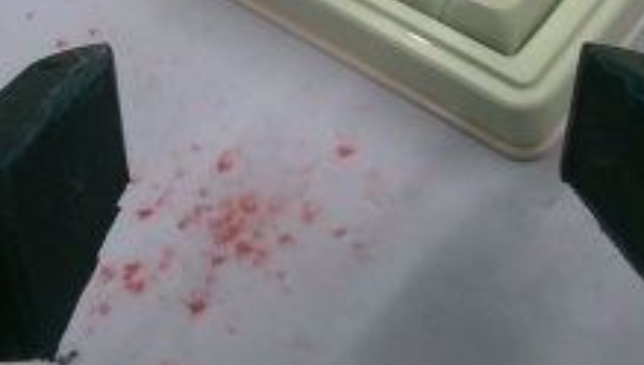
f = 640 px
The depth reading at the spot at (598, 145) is 9.7 cm.
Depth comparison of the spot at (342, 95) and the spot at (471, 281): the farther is the spot at (342, 95).
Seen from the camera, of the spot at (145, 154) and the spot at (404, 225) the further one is the spot at (145, 154).
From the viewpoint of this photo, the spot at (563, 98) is 13.0 cm away.
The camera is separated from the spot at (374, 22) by 14.2 cm.
